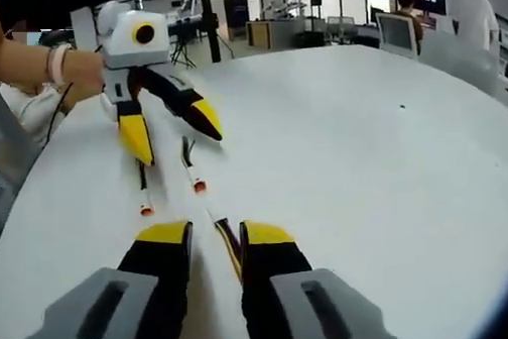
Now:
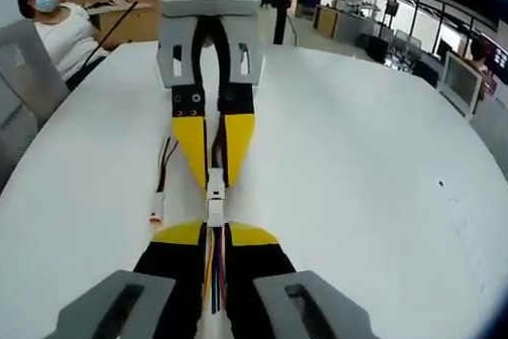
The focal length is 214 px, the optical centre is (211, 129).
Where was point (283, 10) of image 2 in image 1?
[213, 31]
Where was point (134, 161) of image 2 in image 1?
[116, 178]
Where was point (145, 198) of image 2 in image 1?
[134, 200]
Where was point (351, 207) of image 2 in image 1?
[322, 147]
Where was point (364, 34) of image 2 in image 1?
[298, 33]
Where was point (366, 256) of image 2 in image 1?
[357, 177]
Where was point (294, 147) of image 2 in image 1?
[252, 125]
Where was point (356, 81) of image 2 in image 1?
[295, 66]
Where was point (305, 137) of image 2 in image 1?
[260, 116]
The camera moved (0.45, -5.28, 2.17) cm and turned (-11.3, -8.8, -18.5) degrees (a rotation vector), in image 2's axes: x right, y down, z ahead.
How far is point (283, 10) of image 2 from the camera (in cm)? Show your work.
Same point in image 1: (213, 31)
Lens distortion: too large to triangulate
Depth ≈ 60.4 cm
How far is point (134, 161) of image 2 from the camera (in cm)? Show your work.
Same point in image 1: (116, 178)
Lens distortion: too large to triangulate
Depth ≈ 20.5 cm
